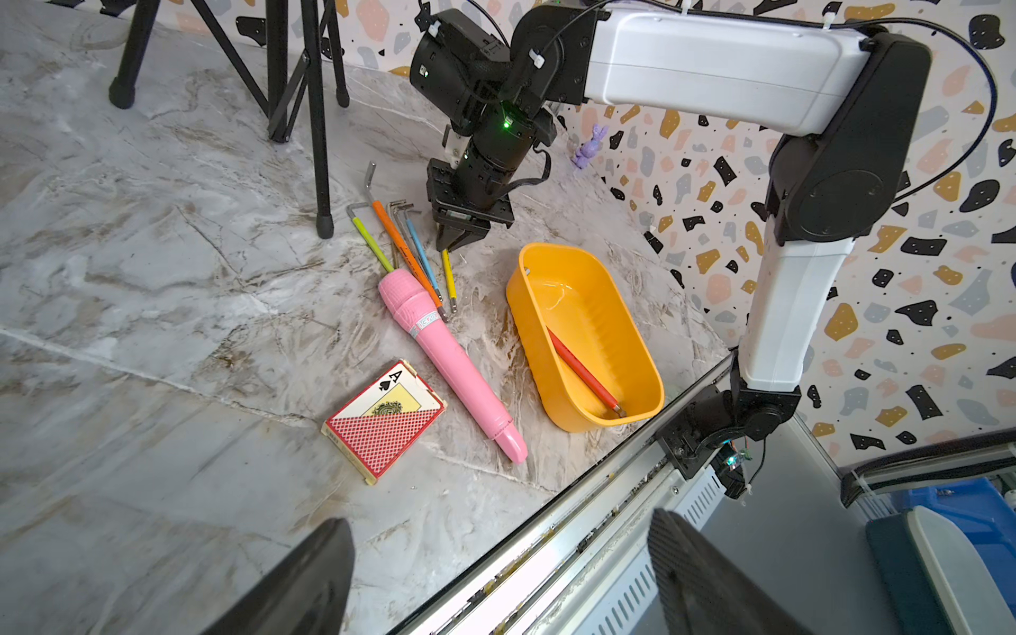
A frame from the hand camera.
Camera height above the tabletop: 34.1 centimeters
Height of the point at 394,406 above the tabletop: 2.0 centimeters
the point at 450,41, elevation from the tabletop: 21.1 centimeters
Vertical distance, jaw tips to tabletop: 24.6 centimeters
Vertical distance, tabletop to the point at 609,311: 3.5 centimeters
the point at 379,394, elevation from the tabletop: 2.0 centimeters
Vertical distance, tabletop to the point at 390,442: 2.1 centimeters
